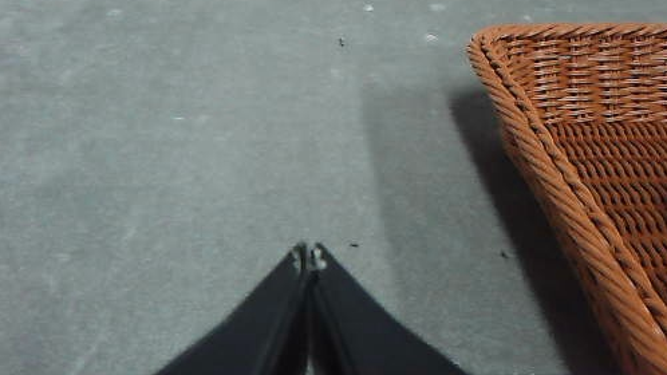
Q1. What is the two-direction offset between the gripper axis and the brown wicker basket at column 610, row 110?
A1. The gripper should go 19.0 cm to the right and 4.5 cm down.

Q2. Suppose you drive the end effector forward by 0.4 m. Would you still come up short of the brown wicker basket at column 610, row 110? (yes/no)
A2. no

